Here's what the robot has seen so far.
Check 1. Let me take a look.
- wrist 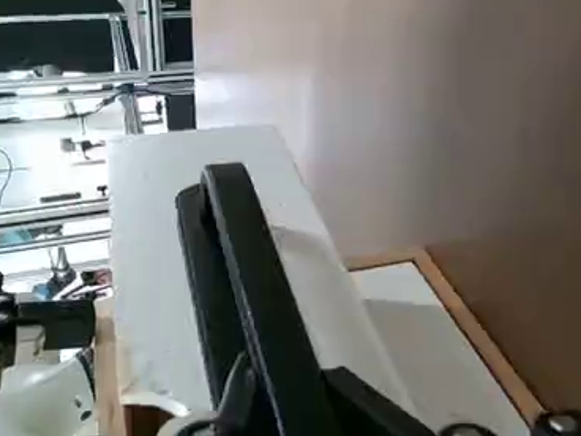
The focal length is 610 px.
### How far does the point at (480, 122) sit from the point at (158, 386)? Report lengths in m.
Straight line: 0.217 m.

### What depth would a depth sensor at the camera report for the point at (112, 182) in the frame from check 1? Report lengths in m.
Somewhere near 0.259 m.

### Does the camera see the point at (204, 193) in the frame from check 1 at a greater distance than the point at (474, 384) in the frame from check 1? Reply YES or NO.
NO

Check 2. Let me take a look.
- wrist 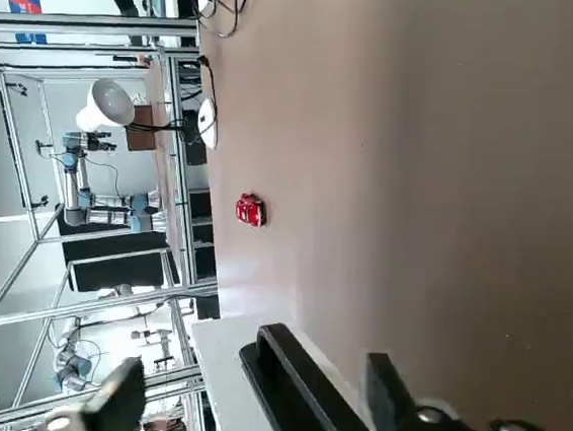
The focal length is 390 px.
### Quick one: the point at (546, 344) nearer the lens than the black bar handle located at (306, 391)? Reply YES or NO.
NO

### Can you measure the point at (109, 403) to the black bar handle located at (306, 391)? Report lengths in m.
I'd say 0.093 m.

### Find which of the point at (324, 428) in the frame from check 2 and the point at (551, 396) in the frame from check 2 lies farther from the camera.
The point at (551, 396) in the frame from check 2, I'd say.

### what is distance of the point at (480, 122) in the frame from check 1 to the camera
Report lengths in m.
It's about 0.321 m away.

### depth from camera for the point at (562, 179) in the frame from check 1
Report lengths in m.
I'd say 0.265 m.

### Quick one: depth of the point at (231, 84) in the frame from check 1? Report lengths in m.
Approximately 0.959 m.

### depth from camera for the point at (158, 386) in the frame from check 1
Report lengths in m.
The camera is 0.191 m from the point at (158, 386) in the frame from check 1.

